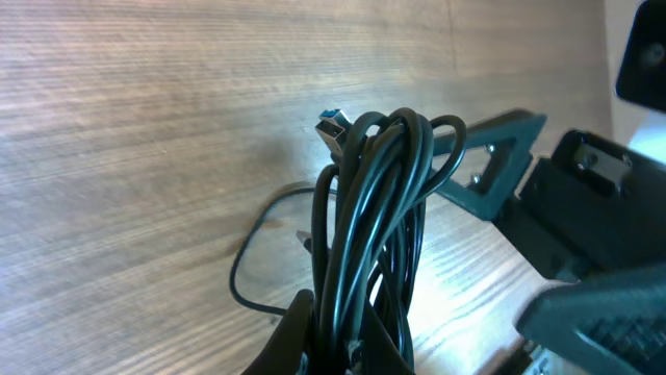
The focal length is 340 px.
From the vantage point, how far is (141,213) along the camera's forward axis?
186 mm

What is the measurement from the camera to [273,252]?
0.23 metres

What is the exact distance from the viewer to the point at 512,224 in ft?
0.62

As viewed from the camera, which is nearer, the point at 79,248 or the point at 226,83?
the point at 79,248

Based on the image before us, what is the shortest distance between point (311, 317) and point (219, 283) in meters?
0.15

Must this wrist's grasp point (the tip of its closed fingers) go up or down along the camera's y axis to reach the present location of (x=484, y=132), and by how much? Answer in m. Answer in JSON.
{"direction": "up", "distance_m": 0.062}

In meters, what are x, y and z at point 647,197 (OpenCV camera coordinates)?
(0.128, 0.004, 0.136)

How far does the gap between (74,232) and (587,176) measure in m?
0.26

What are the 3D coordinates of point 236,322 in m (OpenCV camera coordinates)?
(-0.063, 0.087, 0.218)

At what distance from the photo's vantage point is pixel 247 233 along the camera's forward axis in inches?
8.72

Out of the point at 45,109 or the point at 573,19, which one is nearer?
the point at 45,109

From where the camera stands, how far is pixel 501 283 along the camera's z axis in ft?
1.33

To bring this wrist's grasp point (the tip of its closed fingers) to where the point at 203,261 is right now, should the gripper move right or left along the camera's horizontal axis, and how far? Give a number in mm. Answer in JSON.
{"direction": "left", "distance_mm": 79}

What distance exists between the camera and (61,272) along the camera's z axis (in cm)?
16.6

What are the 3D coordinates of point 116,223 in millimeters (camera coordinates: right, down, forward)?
(-116, 19, 179)

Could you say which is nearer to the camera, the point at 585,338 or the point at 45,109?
the point at 585,338

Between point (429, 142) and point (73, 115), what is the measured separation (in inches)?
6.95

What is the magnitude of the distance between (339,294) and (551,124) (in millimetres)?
523

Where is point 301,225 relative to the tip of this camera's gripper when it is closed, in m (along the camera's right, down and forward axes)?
(-0.023, -0.007, 0.150)

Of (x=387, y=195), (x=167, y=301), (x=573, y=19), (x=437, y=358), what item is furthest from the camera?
(x=573, y=19)

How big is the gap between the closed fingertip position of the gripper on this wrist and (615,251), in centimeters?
13.3

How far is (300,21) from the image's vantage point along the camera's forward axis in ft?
0.80

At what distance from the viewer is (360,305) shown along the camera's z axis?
7.7 centimetres

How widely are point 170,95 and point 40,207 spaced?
0.280ft

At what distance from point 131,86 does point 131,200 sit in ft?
0.20

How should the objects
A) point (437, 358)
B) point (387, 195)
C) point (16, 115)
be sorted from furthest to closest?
point (437, 358), point (16, 115), point (387, 195)

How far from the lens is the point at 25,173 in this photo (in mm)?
158
